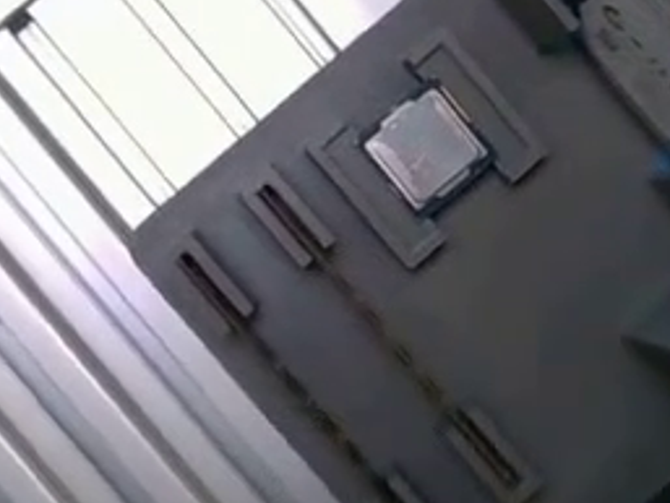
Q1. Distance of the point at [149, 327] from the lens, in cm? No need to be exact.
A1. 37 centimetres.

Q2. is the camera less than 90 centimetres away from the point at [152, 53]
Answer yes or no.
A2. Yes.

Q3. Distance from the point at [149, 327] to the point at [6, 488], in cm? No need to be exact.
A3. 8 centimetres.

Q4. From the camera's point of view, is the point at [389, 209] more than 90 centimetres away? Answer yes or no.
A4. No.

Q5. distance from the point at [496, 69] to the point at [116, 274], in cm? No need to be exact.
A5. 16 centimetres.

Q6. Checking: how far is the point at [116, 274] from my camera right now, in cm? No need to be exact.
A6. 37 centimetres.

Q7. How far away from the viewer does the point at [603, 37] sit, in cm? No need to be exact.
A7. 35 centimetres.

